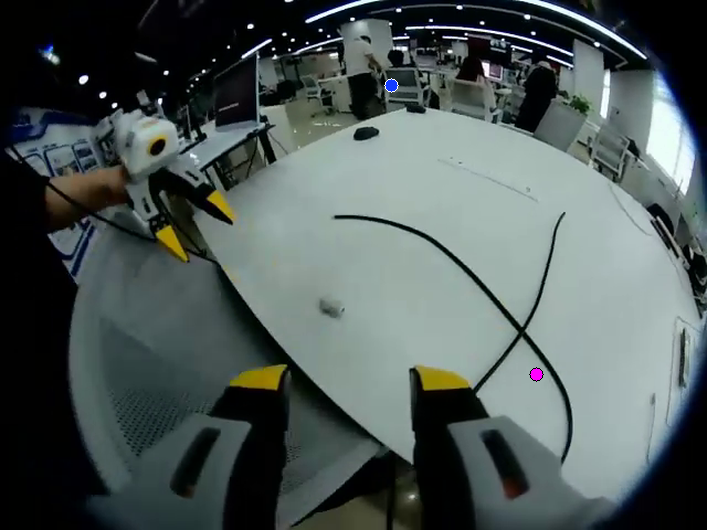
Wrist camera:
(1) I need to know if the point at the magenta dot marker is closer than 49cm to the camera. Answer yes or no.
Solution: Yes.
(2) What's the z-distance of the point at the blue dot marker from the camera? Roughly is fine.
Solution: 222cm.
